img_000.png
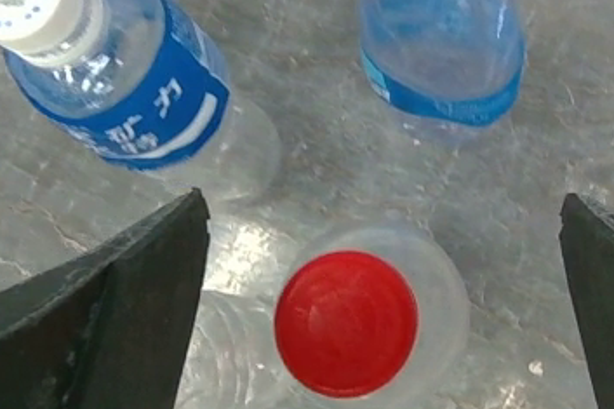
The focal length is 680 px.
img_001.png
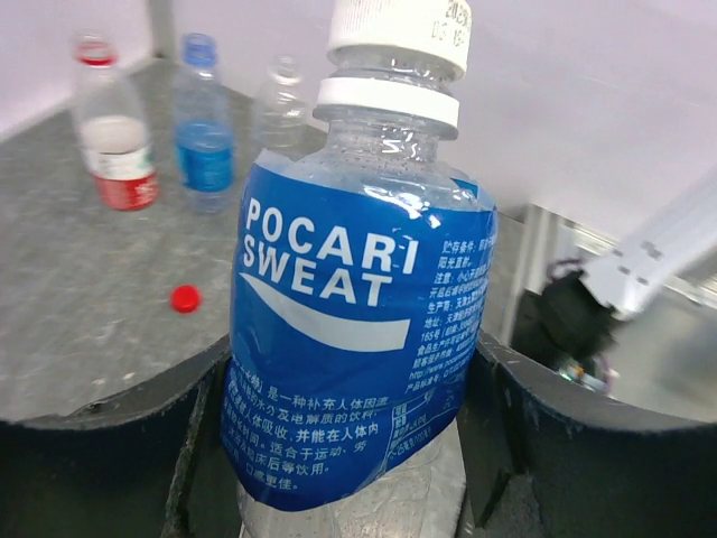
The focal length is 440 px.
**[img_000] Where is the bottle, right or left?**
right

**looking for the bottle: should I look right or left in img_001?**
left

